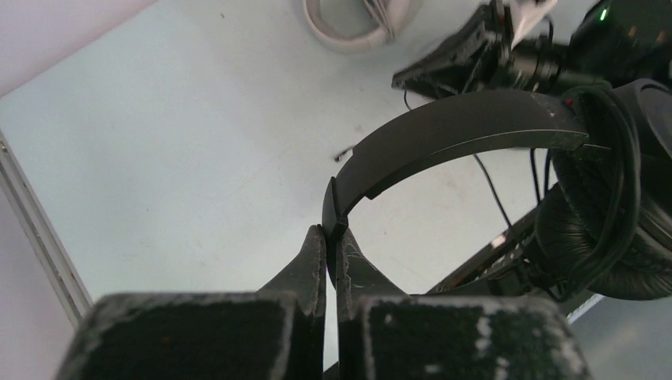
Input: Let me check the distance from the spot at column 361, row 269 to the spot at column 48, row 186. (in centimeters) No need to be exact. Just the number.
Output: 68
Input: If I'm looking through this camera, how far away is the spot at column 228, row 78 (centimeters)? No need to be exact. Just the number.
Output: 59
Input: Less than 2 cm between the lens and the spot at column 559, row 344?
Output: No
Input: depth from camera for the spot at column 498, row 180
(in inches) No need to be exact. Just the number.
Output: 21
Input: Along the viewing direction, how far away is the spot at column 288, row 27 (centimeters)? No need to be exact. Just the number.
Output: 61
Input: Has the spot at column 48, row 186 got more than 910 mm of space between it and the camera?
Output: No
